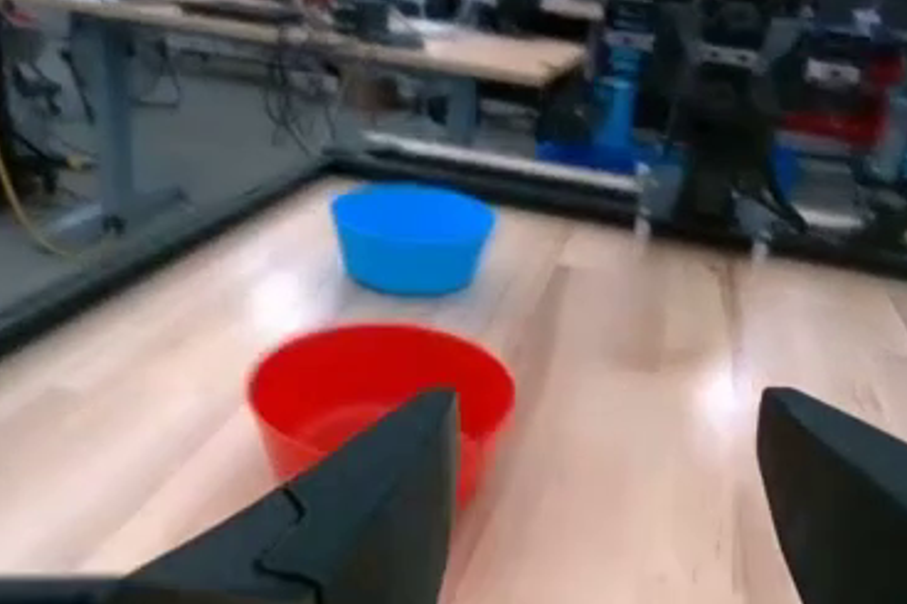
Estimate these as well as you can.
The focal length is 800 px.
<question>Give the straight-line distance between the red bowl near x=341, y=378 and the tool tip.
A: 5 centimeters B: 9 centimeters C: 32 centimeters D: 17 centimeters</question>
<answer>C: 32 centimeters</answer>
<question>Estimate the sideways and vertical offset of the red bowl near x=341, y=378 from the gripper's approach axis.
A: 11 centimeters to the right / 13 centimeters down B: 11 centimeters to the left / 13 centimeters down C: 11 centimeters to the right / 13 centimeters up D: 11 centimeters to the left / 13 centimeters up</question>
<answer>B: 11 centimeters to the left / 13 centimeters down</answer>
